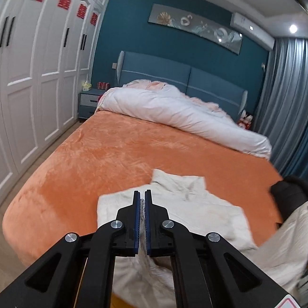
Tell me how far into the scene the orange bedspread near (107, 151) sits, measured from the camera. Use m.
0.654 meters
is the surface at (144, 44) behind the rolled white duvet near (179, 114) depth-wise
yes
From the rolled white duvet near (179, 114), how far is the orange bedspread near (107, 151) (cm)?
63.6 centimeters
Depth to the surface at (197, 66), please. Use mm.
1669 millimeters
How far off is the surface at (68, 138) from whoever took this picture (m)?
0.656 meters
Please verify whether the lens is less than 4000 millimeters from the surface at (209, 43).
yes
